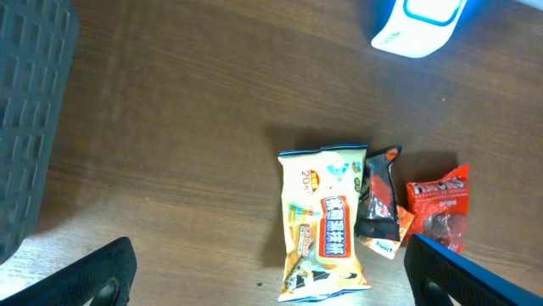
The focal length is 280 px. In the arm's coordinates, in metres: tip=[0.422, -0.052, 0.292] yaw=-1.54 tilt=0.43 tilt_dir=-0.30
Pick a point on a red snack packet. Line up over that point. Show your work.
Red snack packet: at (438, 198)
Where the gripper would land: (240, 167)
Offset right in the picture ~ 0.286 m
Offset up in the picture ~ -0.044 m
Picture right, in the arm's axes = (cos(yaw), sin(yaw)) = (cos(-1.54), sin(-1.54)) = (0.031, -1.000)
Picture up, in the arm's axes = (-sin(yaw), cos(yaw)) = (1.000, 0.031)
Move = offset right * picture right + offset up * picture up = 0.286 * (0.031, -1.000) + (-0.044) * (1.000, 0.031) = (-0.035, -0.287) m
Target = tip + move = (0.422, -0.052) + (-0.035, -0.287) = (0.387, -0.339) m
Length of the move = sqrt((-0.035)**2 + (-0.287)**2) = 0.289 m
Lined up already (within 0.02 m)? 0.289 >= 0.02, so no
